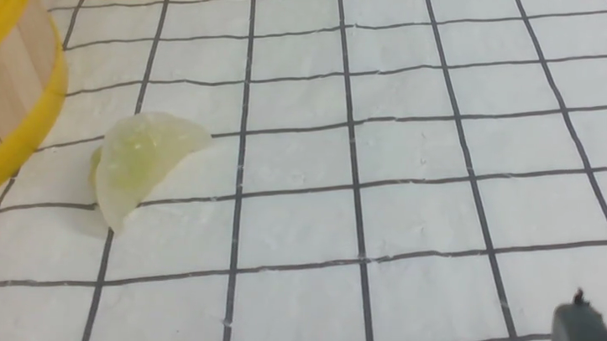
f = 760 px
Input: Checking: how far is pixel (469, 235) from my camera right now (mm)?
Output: Pixel (469, 235) sits about 280 mm away.
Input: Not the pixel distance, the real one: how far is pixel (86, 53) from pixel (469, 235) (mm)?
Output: Straight line: 222 mm.
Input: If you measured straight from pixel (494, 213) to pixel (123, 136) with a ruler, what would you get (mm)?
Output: Around 147 mm.
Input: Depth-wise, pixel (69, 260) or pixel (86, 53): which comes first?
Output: Pixel (69, 260), I think.
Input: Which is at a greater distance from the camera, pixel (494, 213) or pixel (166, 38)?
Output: That's pixel (166, 38).
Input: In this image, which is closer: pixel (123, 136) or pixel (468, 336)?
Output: Pixel (468, 336) is in front.
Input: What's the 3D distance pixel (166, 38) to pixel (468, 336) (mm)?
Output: About 233 mm, straight-line.
